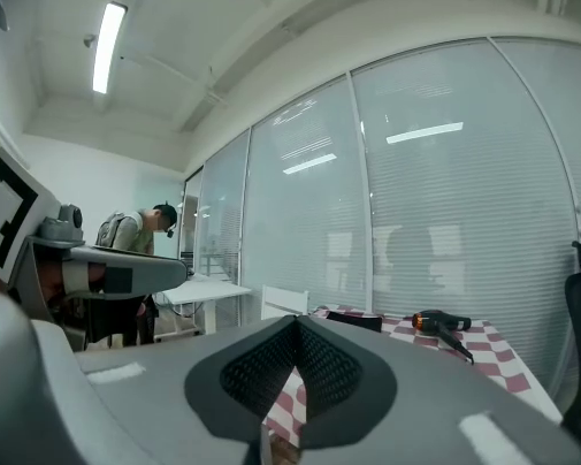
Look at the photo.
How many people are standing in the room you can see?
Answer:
There is one person standing in the room.
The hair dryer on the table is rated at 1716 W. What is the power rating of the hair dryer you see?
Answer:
The hair dryer is rated at 1716 W.
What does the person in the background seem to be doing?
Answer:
Standing and looking down
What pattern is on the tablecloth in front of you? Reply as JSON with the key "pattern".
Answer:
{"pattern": "checkered"}
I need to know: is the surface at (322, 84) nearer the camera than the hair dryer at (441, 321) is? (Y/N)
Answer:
N
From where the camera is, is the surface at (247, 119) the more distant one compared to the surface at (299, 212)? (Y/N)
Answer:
Y
